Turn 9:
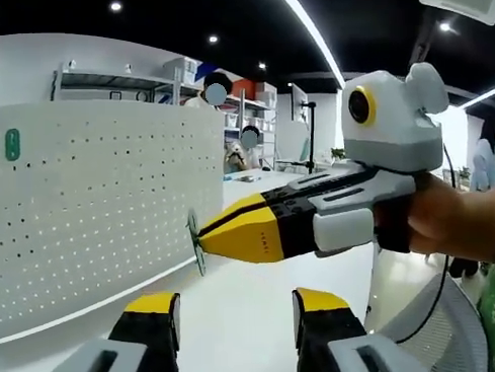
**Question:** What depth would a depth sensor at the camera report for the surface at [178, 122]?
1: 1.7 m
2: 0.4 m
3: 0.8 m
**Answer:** 2

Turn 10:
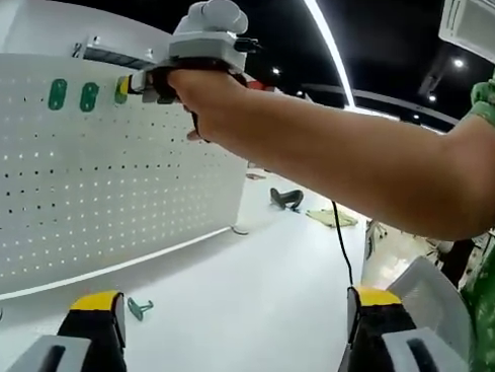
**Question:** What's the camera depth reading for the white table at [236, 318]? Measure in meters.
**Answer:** 0.3 m

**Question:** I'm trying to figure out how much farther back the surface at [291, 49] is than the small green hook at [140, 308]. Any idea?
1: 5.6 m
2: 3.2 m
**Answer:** 2

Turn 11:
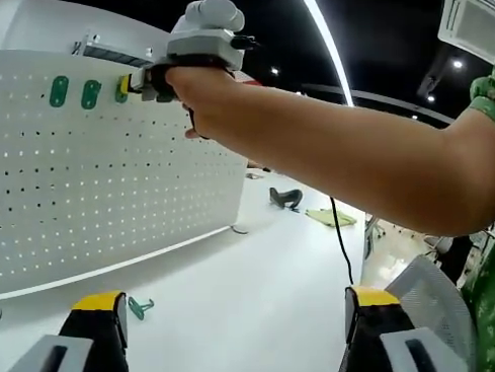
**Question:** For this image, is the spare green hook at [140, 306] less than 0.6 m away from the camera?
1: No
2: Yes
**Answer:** 2

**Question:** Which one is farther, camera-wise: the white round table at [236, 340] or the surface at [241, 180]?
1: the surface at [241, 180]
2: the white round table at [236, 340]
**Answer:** 1

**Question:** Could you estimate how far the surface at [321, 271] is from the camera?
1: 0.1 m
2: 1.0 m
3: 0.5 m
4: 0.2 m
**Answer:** 3

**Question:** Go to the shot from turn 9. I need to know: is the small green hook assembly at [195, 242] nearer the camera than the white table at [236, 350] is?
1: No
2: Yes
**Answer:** 2

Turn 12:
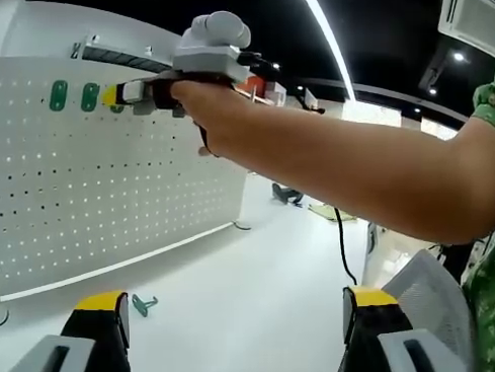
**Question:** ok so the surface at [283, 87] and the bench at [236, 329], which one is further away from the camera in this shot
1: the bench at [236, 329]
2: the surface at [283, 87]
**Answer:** 2

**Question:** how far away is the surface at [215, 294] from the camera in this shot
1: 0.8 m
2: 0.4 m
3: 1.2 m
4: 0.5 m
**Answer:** 2

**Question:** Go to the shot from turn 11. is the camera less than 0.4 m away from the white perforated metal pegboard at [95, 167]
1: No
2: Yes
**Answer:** 2

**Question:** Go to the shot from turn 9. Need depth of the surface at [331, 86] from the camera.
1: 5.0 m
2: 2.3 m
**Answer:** 1

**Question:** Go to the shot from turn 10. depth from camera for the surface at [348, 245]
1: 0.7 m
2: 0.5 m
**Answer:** 1

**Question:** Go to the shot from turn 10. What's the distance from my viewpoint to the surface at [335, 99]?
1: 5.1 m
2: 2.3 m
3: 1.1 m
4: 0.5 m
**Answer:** 1

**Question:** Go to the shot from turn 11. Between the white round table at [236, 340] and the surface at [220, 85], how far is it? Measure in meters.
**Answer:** 0.3 m

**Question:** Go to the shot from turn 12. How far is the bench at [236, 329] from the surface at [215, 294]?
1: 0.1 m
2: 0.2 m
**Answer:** 1

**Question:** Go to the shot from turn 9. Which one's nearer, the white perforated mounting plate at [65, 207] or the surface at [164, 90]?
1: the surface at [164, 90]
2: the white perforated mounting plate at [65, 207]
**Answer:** 2

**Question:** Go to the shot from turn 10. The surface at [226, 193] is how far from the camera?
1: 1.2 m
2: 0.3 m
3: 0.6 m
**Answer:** 3

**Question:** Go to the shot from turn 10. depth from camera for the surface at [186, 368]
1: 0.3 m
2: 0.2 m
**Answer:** 2

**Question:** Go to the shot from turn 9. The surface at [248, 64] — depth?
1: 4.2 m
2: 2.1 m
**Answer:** 1

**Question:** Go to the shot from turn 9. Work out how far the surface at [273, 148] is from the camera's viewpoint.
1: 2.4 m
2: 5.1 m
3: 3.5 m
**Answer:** 2

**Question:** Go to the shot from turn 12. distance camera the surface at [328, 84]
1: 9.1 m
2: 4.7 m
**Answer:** 2

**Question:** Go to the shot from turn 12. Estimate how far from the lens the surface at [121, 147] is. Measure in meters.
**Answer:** 0.3 m

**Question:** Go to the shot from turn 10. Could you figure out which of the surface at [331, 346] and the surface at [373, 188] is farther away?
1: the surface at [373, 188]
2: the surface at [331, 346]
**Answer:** 2

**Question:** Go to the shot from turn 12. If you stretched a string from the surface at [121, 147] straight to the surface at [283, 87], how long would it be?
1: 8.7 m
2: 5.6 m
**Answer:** 2

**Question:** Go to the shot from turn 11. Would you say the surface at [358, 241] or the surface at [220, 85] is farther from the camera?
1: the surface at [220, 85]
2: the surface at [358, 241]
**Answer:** 2

